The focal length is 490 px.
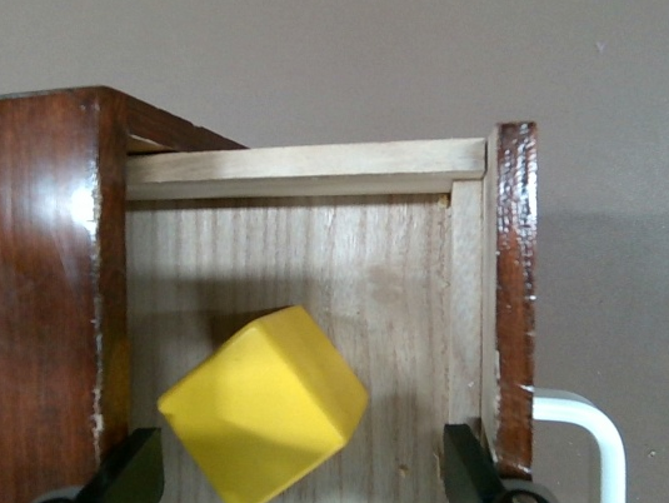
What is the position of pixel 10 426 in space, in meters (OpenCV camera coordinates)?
(-0.090, 0.048, 0.132)

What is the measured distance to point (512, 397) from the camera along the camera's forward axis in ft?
0.41

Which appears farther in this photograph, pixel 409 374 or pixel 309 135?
pixel 309 135

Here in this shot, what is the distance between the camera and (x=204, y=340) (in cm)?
18.9

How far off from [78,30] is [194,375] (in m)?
0.32

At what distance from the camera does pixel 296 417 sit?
0.15 m

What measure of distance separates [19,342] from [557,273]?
10.49 inches

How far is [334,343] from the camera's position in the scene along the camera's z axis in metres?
0.18

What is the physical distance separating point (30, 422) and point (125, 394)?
25 mm

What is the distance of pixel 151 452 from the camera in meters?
0.14

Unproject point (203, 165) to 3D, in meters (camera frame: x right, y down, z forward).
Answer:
(-0.041, -0.027, 0.153)

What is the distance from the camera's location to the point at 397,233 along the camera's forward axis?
17.4 cm

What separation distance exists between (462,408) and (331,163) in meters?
0.09

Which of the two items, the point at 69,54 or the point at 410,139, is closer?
the point at 410,139

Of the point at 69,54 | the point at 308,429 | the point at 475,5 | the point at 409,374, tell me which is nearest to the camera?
the point at 308,429

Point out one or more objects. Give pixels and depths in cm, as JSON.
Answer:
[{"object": "yellow block", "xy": [265, 409], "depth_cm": 15.2}]

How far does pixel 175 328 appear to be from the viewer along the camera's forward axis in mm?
191

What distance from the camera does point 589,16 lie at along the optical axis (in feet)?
0.91
